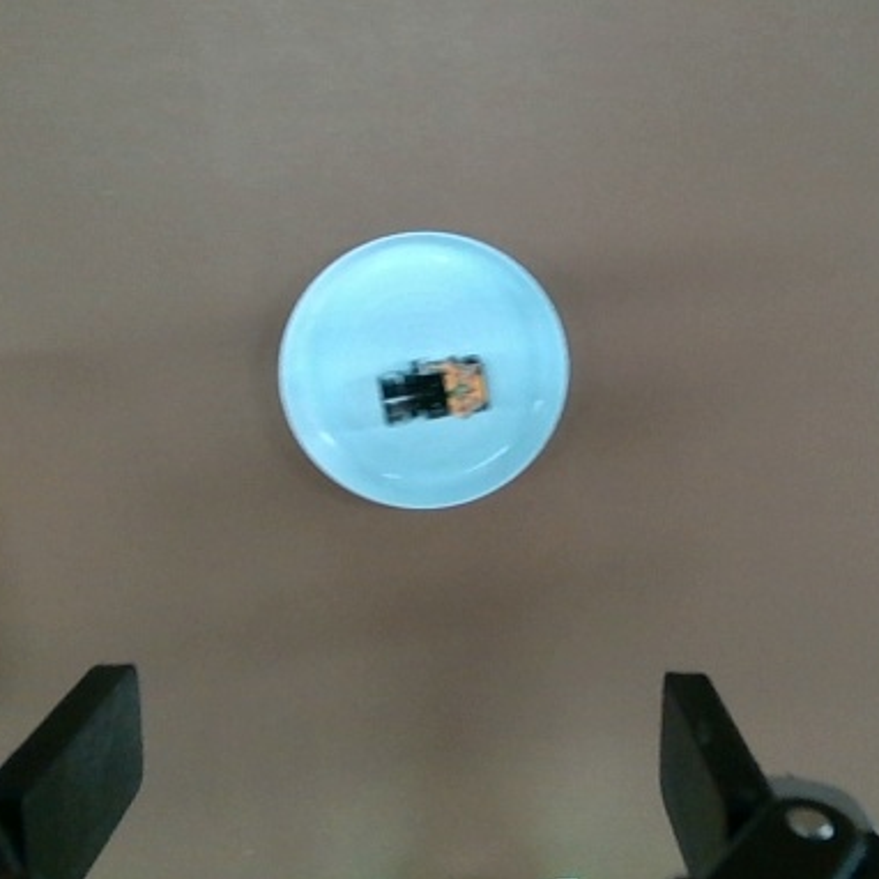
**Distance, please: fingertips to the light blue plate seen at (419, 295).
a: 20 centimetres b: 43 centimetres c: 9 centimetres**
b

